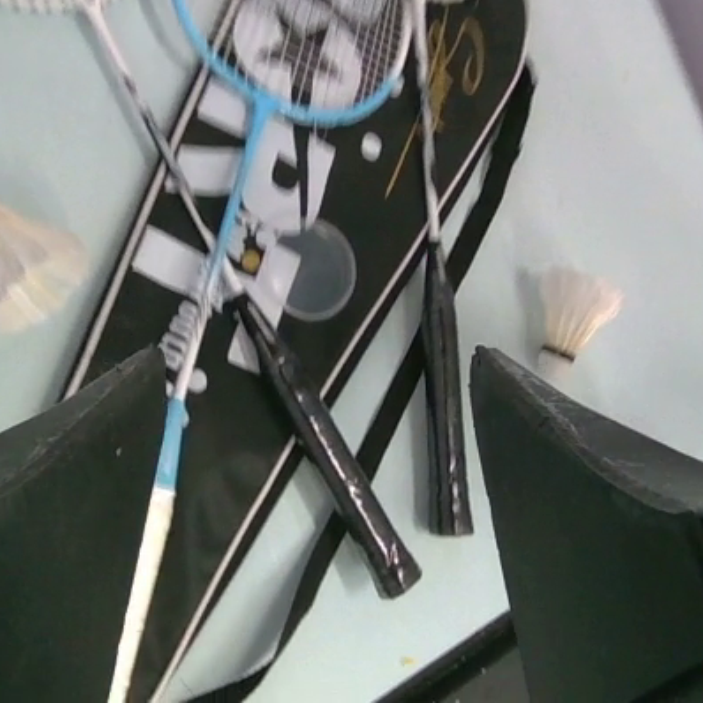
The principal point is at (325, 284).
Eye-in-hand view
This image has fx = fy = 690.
Where does the white shuttlecock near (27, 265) lie, in inches, relative to the point between the gripper's closed fingertips? Use camera axes x right, y down, z forward. (-5.8, -1.1, 7.5)
